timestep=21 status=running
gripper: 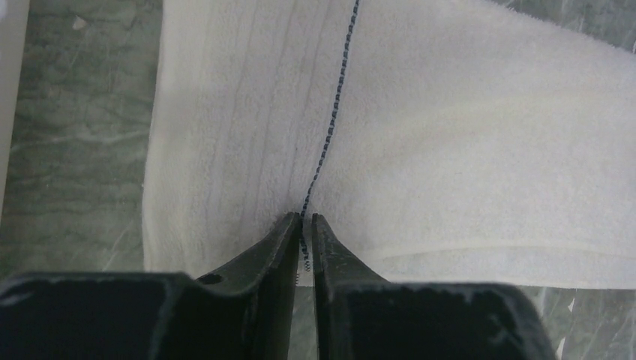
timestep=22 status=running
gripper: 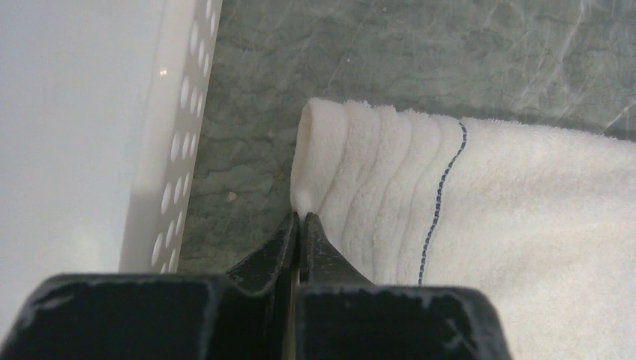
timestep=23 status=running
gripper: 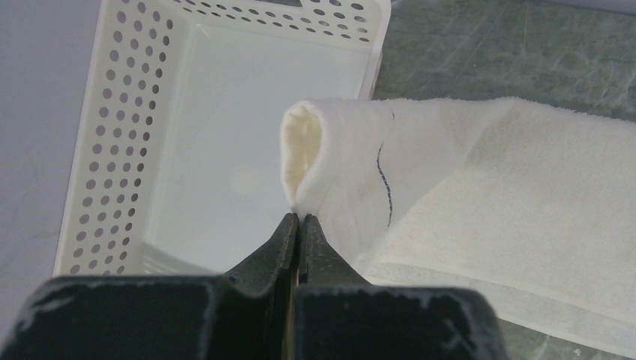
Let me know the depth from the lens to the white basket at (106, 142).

About 26.4 cm.

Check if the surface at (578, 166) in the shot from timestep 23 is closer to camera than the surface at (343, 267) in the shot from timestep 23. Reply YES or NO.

NO

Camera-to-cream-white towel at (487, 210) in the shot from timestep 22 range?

About 16.3 cm from the camera.

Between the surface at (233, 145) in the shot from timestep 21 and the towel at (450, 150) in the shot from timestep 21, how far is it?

approx 11.3 cm

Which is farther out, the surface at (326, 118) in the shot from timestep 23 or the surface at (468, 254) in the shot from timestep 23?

Probably the surface at (468, 254) in the shot from timestep 23.

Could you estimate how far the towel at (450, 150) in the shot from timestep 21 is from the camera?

It's roughly 17.4 cm from the lens.

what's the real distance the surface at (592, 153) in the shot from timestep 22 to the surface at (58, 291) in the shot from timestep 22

Approximately 22.0 cm.

